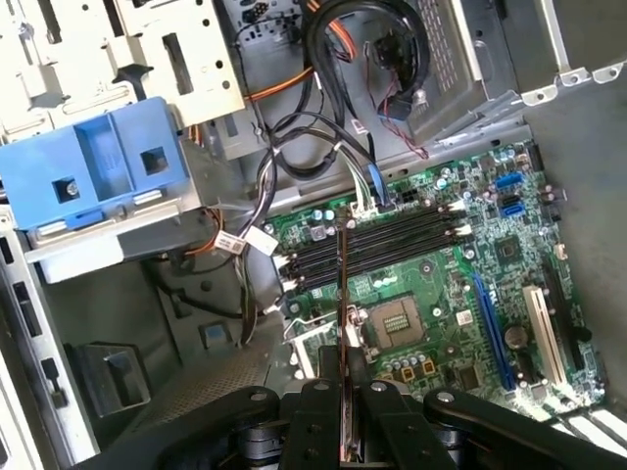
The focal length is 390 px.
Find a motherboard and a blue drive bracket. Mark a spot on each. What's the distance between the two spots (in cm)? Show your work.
Motherboard: pixel (464, 304), depth ≈ 33.4 cm
Blue drive bracket: pixel (71, 173), depth ≈ 17.4 cm
Gap across the image ≈ 25.5 cm
Depth gap = 33.4 - 17.4 = 16.0 cm
Straight-line distance = sqrt(gap across the image^2 + depth gap^2) = sqrt(25.5^2 + 16.0^2) = 30.1 cm
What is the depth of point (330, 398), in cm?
10.6
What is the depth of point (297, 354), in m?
0.313
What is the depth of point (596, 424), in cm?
32.4
